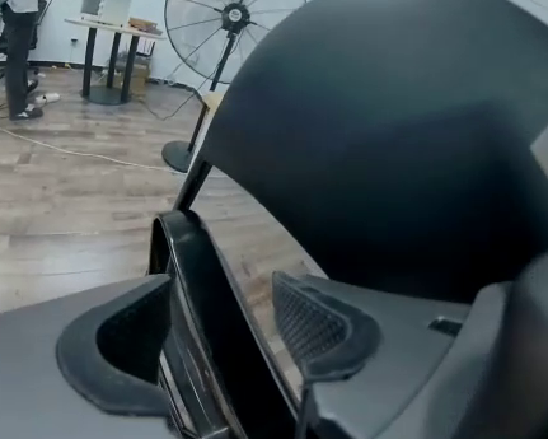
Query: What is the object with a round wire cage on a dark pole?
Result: It is a standing fan.
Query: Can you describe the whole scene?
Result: Two gripper fingers with dark pads are in the foreground, close to a large, smooth black curved object and a black frame. Behind them is a room with a wooden-looking floor, a fan and a small table. A person is partly visible at the left edge.
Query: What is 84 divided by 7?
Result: It is 12.
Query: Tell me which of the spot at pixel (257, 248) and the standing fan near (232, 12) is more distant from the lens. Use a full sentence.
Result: Of the spot at pixel (257, 248) and the standing fan near (232, 12), the more distant from the viewpoint is the spot at pixel (257, 248).
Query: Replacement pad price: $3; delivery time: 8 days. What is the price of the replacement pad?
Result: The replacement pad costs $3.
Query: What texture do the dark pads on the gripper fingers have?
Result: A fine, bumpy grid texture
